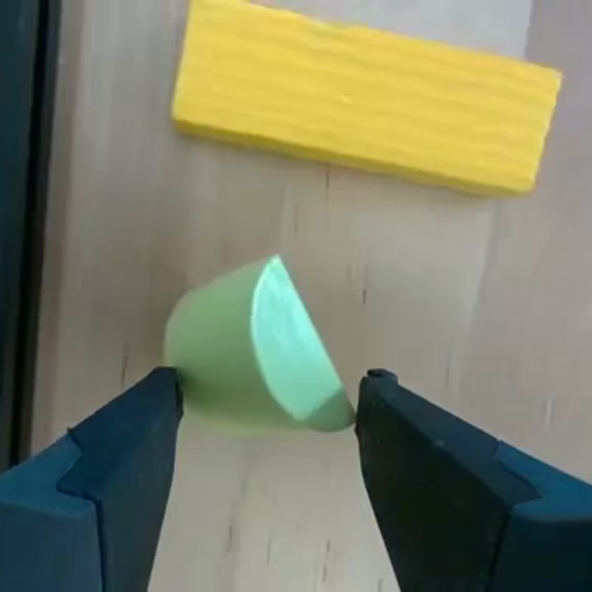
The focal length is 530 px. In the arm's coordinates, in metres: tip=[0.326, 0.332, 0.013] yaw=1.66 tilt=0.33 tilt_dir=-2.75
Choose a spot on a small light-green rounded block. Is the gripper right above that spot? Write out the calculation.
Small light-green rounded block: at (252, 349)
Going straight down, the gripper lands at: (267, 394)
Error right in the image ≈ -0.002 m
Error up in the image ≈ 0.011 m
Image right, in the arm's axes = (cos(yaw), sin(yaw)) = (cos(1.66), sin(1.66)) = (-0.089, 0.996)
Image up, in the arm's axes = (-sin(yaw), cos(yaw)) = (-0.996, -0.089)
Move = error right × image right + error up × image up = -0.002 × (-0.089, 0.996) + 0.011 × (-0.996, -0.089) = (-0.011, -0.003) m
Target = tip + move = (0.326, 0.332) + (-0.011, -0.003) = (0.315, 0.329) m
Length of the move = √((-0.011)² + (-0.003)²) = 0.011 m
Lined up (within 0.02 m)? 0.011 < 0.02, so yes
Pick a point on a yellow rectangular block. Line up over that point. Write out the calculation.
Yellow rectangular block: at (365, 97)
Going straight down, the gripper lands at: (267, 394)
Error right in the image ≈ 0.019 m
Error up in the image ≈ 0.060 m
Image right, in the arm's axes = (cos(yaw), sin(yaw)) = (cos(1.66), sin(1.66)) = (-0.089, 0.996)
Image up, in the arm's axes = (-sin(yaw), cos(yaw)) = (-0.996, -0.089)
Move = error right × image right + error up × image up = 0.019 × (-0.089, 0.996) + 0.060 × (-0.996, -0.089) = (-0.061, 0.014) m
Target = tip + move = (0.326, 0.332) + (-0.061, 0.014) = (0.265, 0.346) m
Length of the move = √((-0.061)² + 0.014²) = 0.063 m
Lined up already (within 0.02 m)? 0.063 ≥ 0.02, so no
